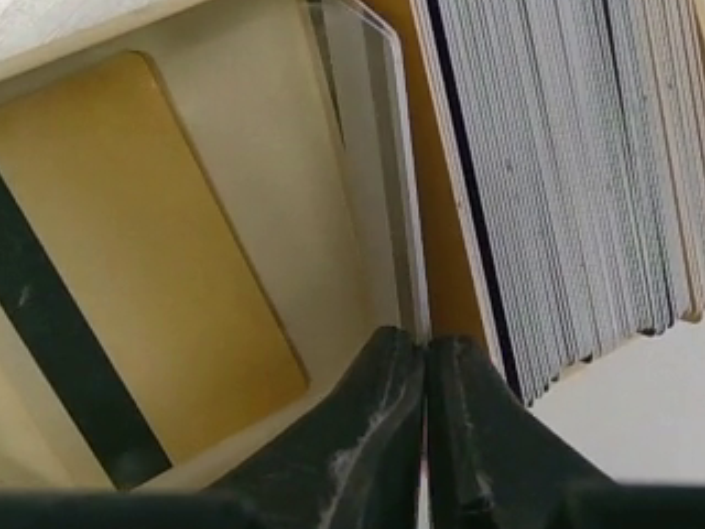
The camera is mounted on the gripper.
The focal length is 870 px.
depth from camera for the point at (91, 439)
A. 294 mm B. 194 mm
B. 194 mm
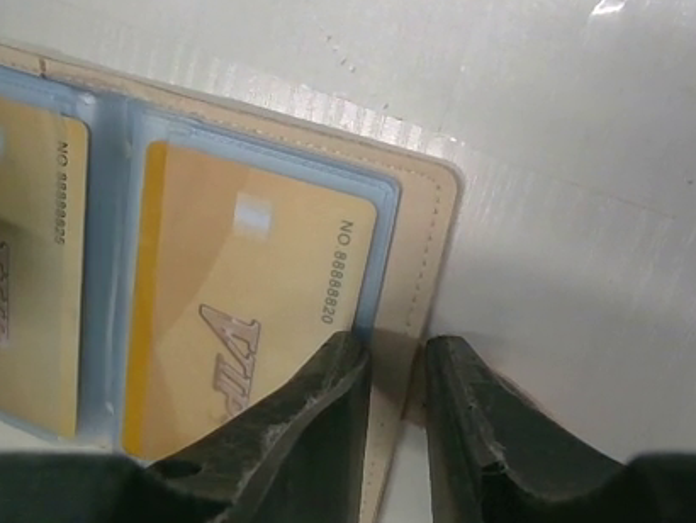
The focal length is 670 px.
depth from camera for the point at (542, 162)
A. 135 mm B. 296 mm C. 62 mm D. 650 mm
A. 135 mm
